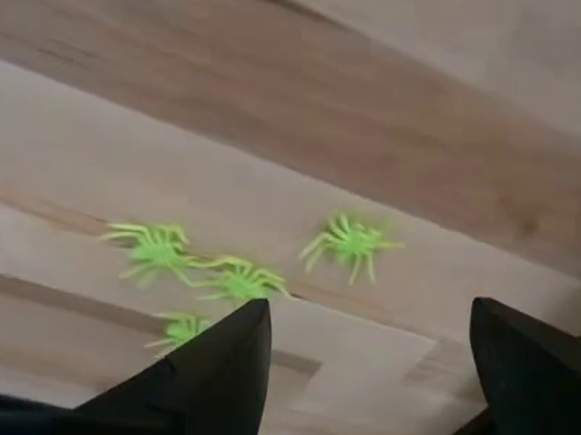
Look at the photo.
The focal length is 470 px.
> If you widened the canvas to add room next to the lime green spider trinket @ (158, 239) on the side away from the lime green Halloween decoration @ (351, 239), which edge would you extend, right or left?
left
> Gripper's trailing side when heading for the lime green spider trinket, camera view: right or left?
right
